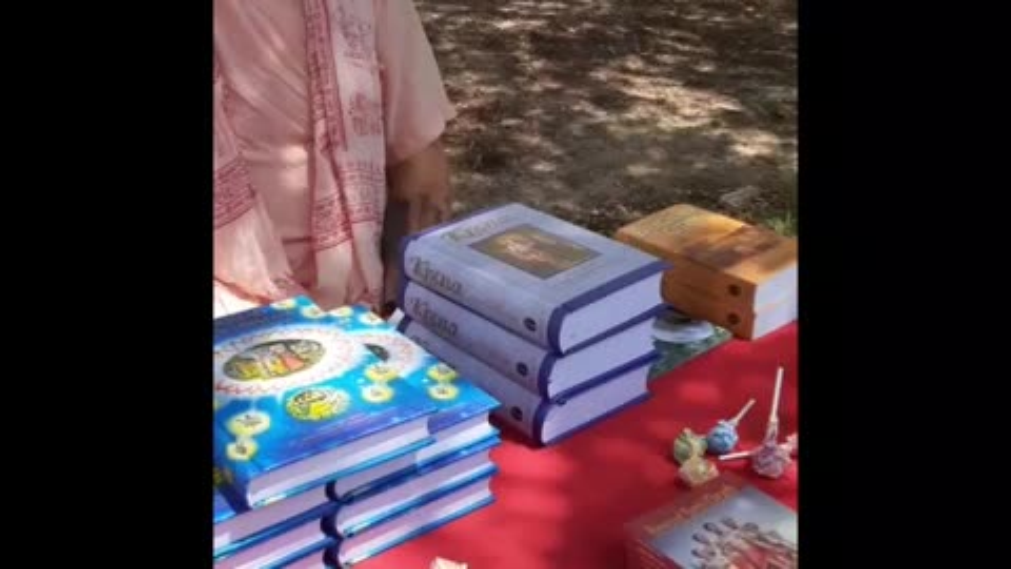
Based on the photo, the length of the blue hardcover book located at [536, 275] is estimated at 0.23 meters.
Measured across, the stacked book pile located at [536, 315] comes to 0.17 meters.
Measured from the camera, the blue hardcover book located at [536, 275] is 1.58 meters away.
